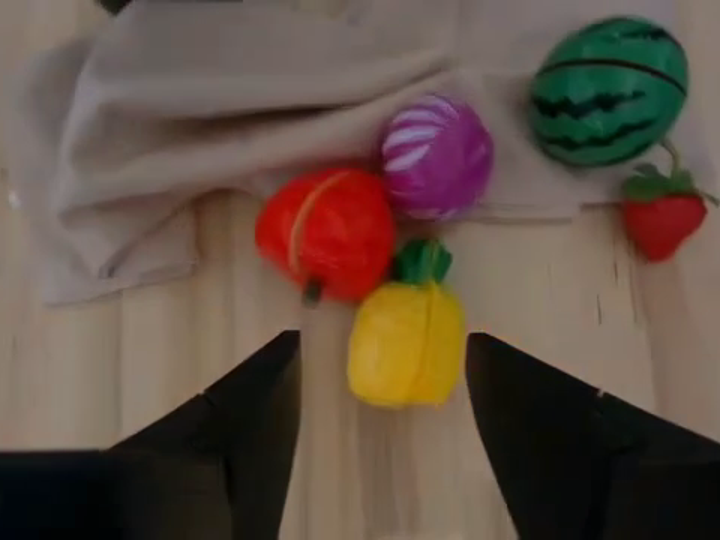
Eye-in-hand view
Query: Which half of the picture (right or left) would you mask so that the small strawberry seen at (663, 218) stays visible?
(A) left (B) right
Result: (A) left
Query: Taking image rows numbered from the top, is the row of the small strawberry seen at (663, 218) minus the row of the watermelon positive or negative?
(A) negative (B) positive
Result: (B) positive
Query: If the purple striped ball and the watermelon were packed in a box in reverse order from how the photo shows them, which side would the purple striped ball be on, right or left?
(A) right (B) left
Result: (A) right
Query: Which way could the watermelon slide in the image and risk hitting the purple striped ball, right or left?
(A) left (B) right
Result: (A) left
